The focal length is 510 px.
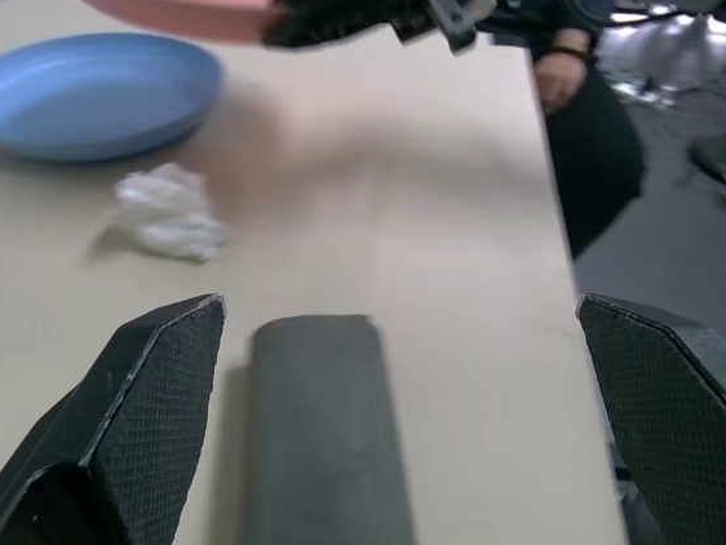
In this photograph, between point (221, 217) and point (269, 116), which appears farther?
point (269, 116)

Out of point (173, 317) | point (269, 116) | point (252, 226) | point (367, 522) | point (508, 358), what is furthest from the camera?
point (269, 116)

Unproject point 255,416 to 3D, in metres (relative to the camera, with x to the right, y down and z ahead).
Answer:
(-0.040, 0.053, 0.188)

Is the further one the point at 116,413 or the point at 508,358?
the point at 508,358

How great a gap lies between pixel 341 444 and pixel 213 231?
0.16m

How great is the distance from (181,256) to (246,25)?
12.7cm

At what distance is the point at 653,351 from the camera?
7.6 cm

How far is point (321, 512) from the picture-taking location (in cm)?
16.0

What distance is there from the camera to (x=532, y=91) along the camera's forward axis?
1.524 feet

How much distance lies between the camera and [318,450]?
0.17m

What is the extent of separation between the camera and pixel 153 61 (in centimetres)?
44.1

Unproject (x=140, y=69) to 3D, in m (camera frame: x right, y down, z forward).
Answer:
(-0.195, -0.178, 0.438)

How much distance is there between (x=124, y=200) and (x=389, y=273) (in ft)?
0.48

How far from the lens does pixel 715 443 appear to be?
6.3 cm

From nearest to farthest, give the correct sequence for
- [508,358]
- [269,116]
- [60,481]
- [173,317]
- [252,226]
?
[60,481]
[173,317]
[508,358]
[252,226]
[269,116]

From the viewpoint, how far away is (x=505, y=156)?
0.38 m

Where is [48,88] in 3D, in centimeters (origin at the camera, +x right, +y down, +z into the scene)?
(-25.2, -14.8, 40.0)

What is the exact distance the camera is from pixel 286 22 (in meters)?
0.25

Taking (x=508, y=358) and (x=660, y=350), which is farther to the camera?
(x=508, y=358)

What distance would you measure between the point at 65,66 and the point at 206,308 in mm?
431

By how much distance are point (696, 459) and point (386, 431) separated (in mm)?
125

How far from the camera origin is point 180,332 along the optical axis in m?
0.08

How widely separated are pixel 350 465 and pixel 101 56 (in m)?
0.43
